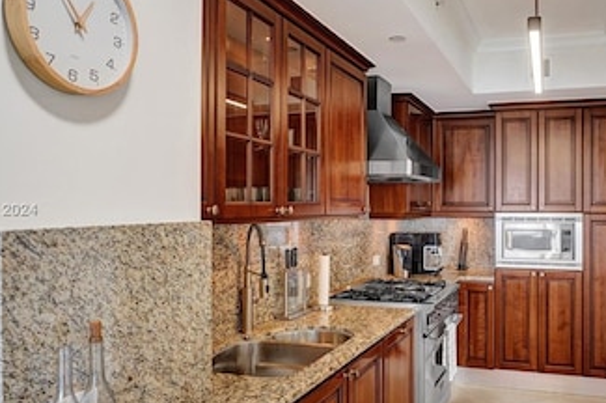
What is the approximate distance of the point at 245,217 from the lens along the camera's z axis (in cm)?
208

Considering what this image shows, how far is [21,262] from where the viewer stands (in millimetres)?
1252

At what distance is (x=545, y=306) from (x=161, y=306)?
12.0 ft

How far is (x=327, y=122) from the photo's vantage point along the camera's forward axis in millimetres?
2836

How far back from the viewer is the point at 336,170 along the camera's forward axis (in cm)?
294

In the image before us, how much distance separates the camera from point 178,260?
168 cm

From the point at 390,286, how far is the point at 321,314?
0.97 metres

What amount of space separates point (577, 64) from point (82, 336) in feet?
12.5

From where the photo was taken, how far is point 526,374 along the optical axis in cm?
432

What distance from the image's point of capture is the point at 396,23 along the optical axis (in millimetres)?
2636

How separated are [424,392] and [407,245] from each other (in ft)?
5.98

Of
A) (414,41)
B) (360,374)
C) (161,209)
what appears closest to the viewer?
(161,209)

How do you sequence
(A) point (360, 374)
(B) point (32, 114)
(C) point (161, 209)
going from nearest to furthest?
(B) point (32, 114), (C) point (161, 209), (A) point (360, 374)

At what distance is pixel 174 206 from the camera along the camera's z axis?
169cm

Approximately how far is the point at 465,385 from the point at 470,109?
8.12 ft

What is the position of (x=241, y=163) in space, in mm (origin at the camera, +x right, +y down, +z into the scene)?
(-216, -143, 2104)

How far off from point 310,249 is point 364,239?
0.99 meters

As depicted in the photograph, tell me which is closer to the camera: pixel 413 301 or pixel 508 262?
pixel 413 301

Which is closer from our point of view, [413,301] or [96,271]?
[96,271]

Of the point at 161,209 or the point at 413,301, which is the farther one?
the point at 413,301

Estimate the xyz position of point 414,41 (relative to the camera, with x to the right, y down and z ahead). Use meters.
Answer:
(0.63, -0.88, 2.90)

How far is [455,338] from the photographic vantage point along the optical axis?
14.0 feet

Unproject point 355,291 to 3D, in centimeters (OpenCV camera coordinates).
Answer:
(37, 61, 355)
